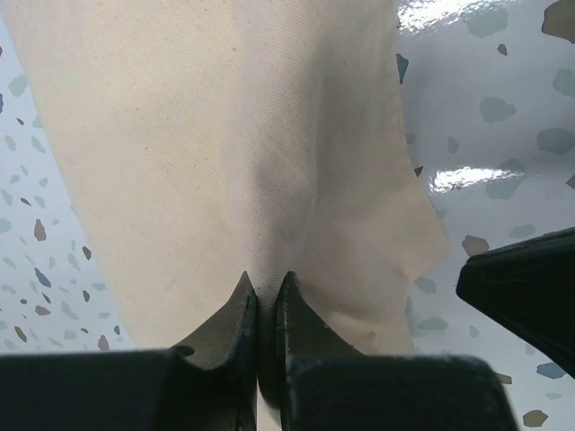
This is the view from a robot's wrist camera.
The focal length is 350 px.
> What depth does the camera see the spot at (515, 233) at? Give it in millimeters.
180 mm
> Depth-wise, which is further back, the spot at (476, 81) or the spot at (109, 268)?
the spot at (109, 268)
> depth of the spot at (394, 150)
Give it in millimeters.
178 mm
